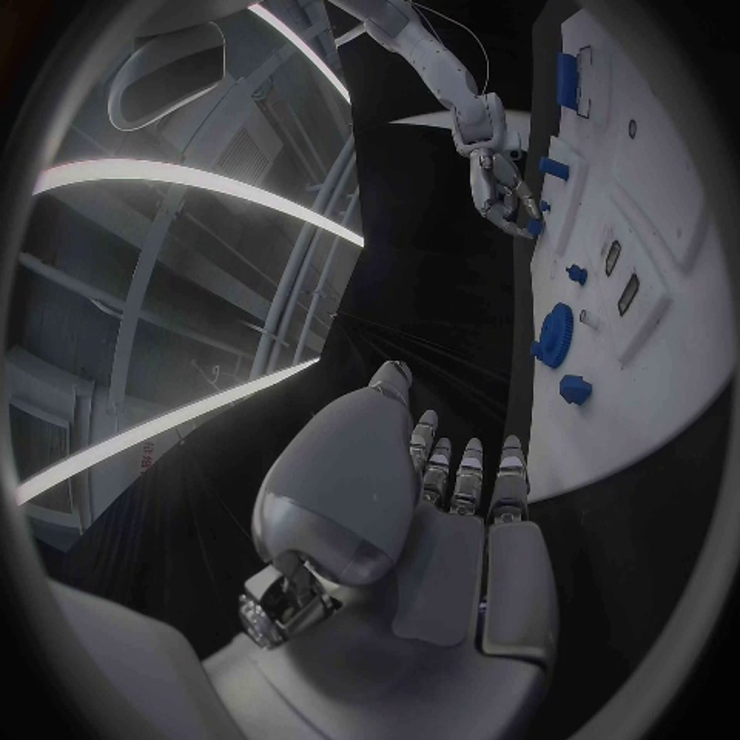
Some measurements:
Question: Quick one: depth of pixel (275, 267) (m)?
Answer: 2.40 m.

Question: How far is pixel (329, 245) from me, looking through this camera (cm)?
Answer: 311 cm.

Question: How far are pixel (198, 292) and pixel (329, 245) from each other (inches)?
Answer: 80 in.

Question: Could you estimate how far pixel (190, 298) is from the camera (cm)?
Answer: 163 cm.

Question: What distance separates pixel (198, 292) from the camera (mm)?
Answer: 1689 mm.

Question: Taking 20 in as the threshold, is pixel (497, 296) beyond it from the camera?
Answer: Yes.

